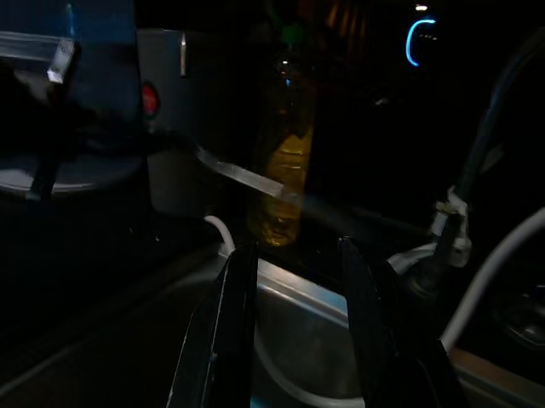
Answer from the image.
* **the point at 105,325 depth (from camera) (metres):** 0.337
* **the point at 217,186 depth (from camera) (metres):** 0.488
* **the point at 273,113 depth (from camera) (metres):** 0.419
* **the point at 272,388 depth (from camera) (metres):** 0.393
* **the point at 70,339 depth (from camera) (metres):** 0.310
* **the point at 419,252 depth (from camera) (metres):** 0.340
